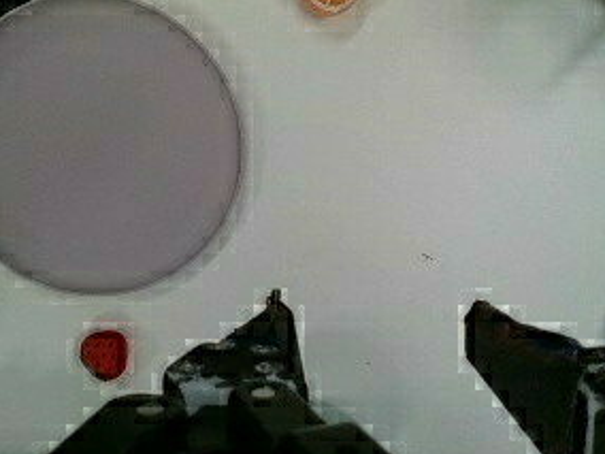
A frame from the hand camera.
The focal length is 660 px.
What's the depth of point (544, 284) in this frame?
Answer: about 52.0 cm
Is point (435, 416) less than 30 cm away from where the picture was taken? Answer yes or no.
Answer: no
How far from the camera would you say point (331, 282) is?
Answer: about 50.0 cm
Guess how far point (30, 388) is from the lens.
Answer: about 47.2 cm
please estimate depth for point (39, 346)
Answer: about 47.2 cm
